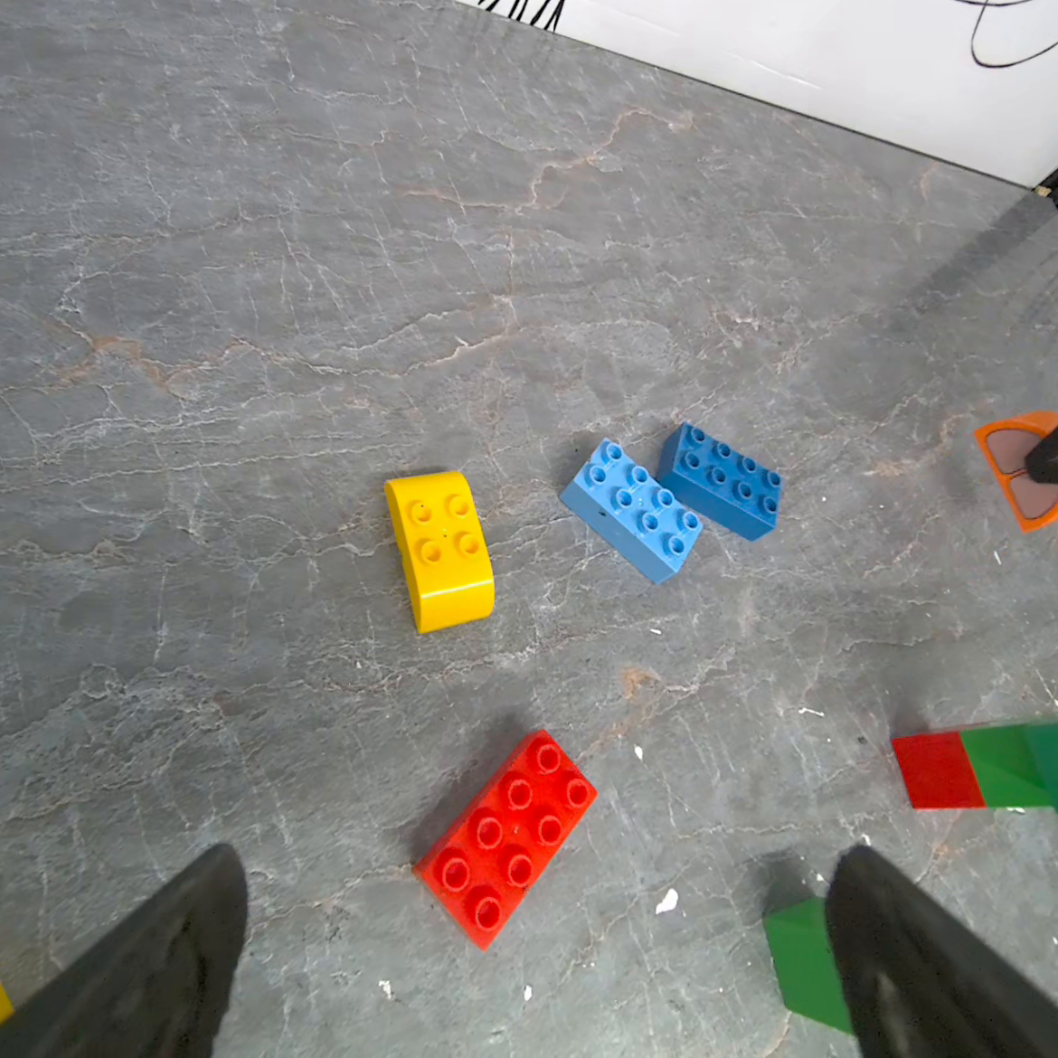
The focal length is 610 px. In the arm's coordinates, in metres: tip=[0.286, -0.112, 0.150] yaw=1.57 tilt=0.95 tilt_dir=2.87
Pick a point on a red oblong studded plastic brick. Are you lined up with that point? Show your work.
Red oblong studded plastic brick: at (485, 864)
Going straight down, the gripper lands at: (398, 842)
Error right in the image ≈ 0.027 m
Error up in the image ≈ -0.006 m
Image right, in the arm's axes = (cos(yaw), sin(yaw)) = (cos(1.57), sin(1.57)) = (0.001, 1.000)
Image up, in the arm's axes = (-sin(yaw), cos(yaw)) = (-1.000, 0.001)
Move = error right * image right + error up * image up = 0.027 * (0.001, 1.000) + (-0.006) * (-1.000, 0.001) = (0.006, 0.027) m
Target = tip + move = (0.286, -0.112) + (0.006, 0.027) = (0.292, -0.085) m
Distance to move = sqrt(0.006^2 + 0.027^2) = 0.028 m
Lined up (within 0.02 m)? 0.028 >= 0.02, so no
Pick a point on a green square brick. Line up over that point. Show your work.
Green square brick: at (996, 747)
Going straight down, the gripper lands at: (398, 842)
Error right in the image ≈ 0.247 m
Error up in the image ≈ 0.034 m
Image right, in the arm's axes = (cos(yaw), sin(yaw)) = (cos(1.57), sin(1.57)) = (0.001, 1.000)
Image up, in the arm's axes = (-sin(yaw), cos(yaw)) = (-1.000, 0.001)
Move = error right * image right + error up * image up = 0.247 * (0.001, 1.000) + 0.034 * (-1.000, 0.001) = (-0.034, 0.247) m
Target = tip + move = (0.286, -0.112) + (-0.034, 0.247) = (0.252, 0.135) m
Distance to move = sqrt((-0.034)^2 + 0.247^2) = 0.249 m
Lined up before moving (within 0.02 m)? 0.249 >= 0.02, so no
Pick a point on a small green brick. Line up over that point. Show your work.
Small green brick: at (1057, 747)
Going straight down, the gripper lands at: (398, 842)
Error right in the image ≈ 0.236 m
Error up in the image ≈ 0.031 m
Image right, in the arm's axes = (cos(yaw), sin(yaw)) = (cos(1.57), sin(1.57)) = (0.001, 1.000)
Image up, in the arm's axes = (-sin(yaw), cos(yaw)) = (-1.000, 0.001)
Move = error right * image right + error up * image up = 0.236 * (0.001, 1.000) + 0.031 * (-1.000, 0.001) = (-0.031, 0.236) m
Target = tip + move = (0.286, -0.112) + (-0.031, 0.236) = (0.255, 0.124) m
Distance to move = sqrt((-0.031)^2 + 0.236^2) = 0.238 m
Lined up before moving (within 0.02 m)? 0.238 >= 0.02, so no
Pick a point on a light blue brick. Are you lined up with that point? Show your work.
Light blue brick: at (617, 498)
Going straight down, the gripper lands at: (398, 842)
Error right in the image ≈ 0.083 m
Error up in the image ≈ 0.134 m
Image right, in the arm's axes = (cos(yaw), sin(yaw)) = (cos(1.57), sin(1.57)) = (0.001, 1.000)
Image up, in the arm's axes = (-sin(yaw), cos(yaw)) = (-1.000, 0.001)
Move = error right * image right + error up * image up = 0.083 * (0.001, 1.000) + 0.134 * (-1.000, 0.001) = (-0.134, 0.083) m
Target = tip + move = (0.286, -0.112) + (-0.134, 0.083) = (0.152, -0.029) m
Distance to move = sqrt((-0.134)^2 + 0.083^2) = 0.158 m
Lined up (within 0.02 m)? 0.158 >= 0.02, so no
